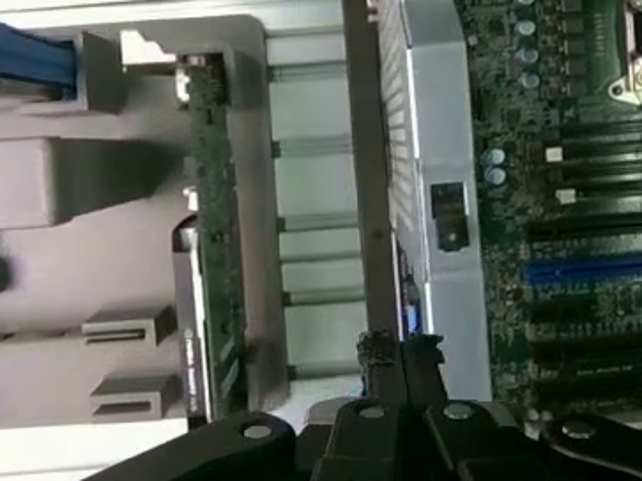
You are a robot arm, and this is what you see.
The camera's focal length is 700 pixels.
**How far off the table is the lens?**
The lens's height over the table is 366 mm.

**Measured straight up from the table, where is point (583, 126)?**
Point (583, 126) is 16 mm above the table.

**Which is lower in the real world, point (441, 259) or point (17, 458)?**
The one that's lower is point (17, 458).

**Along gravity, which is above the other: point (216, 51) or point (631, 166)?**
The one that's higher is point (216, 51).

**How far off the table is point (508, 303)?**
Relative to the table, the height of point (508, 303) is 15 mm.

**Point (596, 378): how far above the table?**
Measured up from the table, point (596, 378) is at 16 mm.

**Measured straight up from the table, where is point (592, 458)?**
Point (592, 458) is 272 mm above the table.

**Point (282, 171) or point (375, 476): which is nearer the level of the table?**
Of point (282, 171) and point (375, 476), point (282, 171) is lower.

